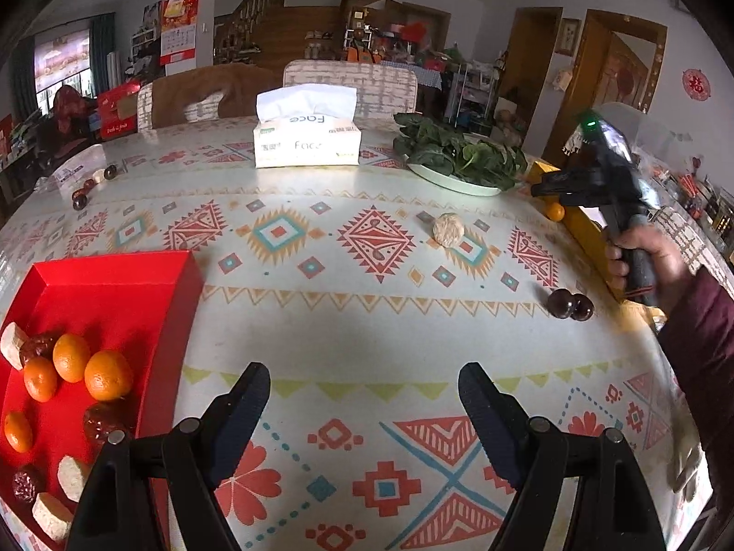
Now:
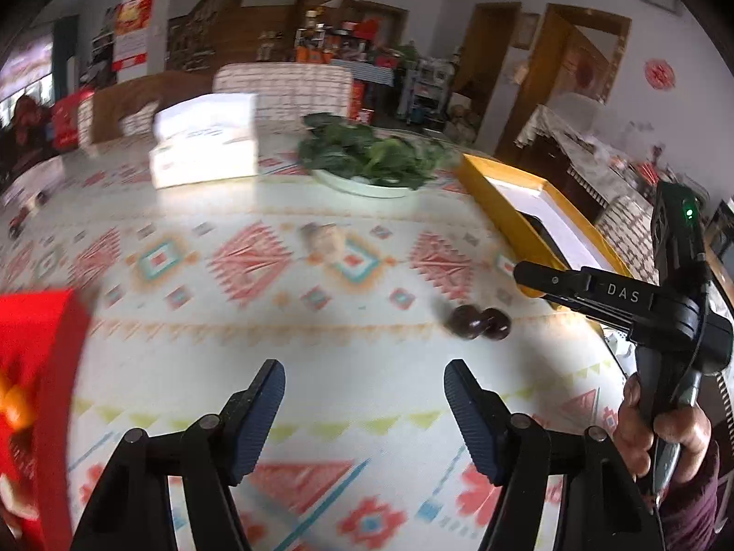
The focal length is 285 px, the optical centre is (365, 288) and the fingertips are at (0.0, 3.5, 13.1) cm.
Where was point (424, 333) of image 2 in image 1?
[530, 311]
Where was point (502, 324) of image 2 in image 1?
[587, 307]
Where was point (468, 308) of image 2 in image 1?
[562, 292]
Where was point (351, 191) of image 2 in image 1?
[449, 187]
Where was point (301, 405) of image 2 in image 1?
[447, 365]
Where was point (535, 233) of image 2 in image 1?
[603, 235]
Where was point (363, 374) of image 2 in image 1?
[491, 341]
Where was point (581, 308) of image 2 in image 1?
[643, 300]
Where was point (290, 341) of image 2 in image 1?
[429, 310]
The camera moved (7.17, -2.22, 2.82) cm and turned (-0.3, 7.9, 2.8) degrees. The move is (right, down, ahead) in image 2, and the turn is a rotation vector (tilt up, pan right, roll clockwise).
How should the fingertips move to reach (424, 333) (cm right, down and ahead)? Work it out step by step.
Same point in image 1: (530, 311)
Lens distortion: too large to triangulate
Depth by eye ≈ 21.6 cm
Right of the camera ≈ 4.6 cm
Down from the camera ≈ 3.5 cm
From the fingertips = (right, down, depth) − fingertips = (4.6, 3.5, 21.6) − (0.0, 3.5, 13.1) = (4.6, 0.0, 8.5) cm
Would the fingertips close on that exact spot? no
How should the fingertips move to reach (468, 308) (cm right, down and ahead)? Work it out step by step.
Same point in image 1: (562, 292)
Lens distortion: too large to triangulate
Depth by eye ≈ 21.0 cm
Right of the camera ≈ 8.0 cm
Down from the camera ≈ 1.6 cm
From the fingertips = (right, down, depth) − fingertips = (8.0, 1.6, 21.0) − (0.0, 3.5, 13.1) = (8.0, -1.9, 7.9) cm
Would the fingertips close on that exact spot? no
